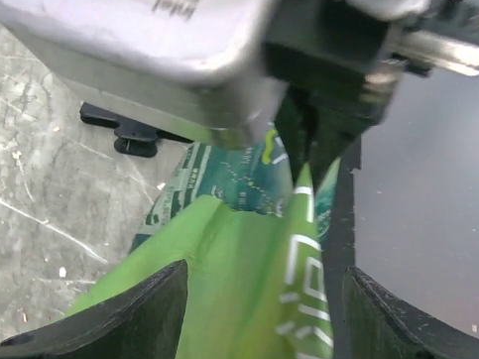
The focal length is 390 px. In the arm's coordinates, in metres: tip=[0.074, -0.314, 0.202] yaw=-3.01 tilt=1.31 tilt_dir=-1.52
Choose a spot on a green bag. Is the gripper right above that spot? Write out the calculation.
Green bag: at (254, 354)
Spot straight below the gripper: (250, 288)
Error right in the picture ≈ 0.002 m
Error up in the picture ≈ -0.029 m
Picture right, in the arm's axes = (cos(yaw), sin(yaw)) = (cos(-3.01), sin(-3.01)) = (-0.991, -0.131)
Picture up, in the arm's axes = (-sin(yaw), cos(yaw)) = (0.131, -0.991)
Move = error right × picture right + error up × picture up = 0.002 × (-0.991, -0.131) + (-0.029) × (0.131, -0.991) = (-0.006, 0.028) m
Target = tip + move = (0.074, -0.314) + (-0.006, 0.028) = (0.068, -0.286) m
Distance to move = √((-0.006)² + 0.028²) = 0.029 m
Lined up (within 0.02 m)? 0.029 ≥ 0.02, so no
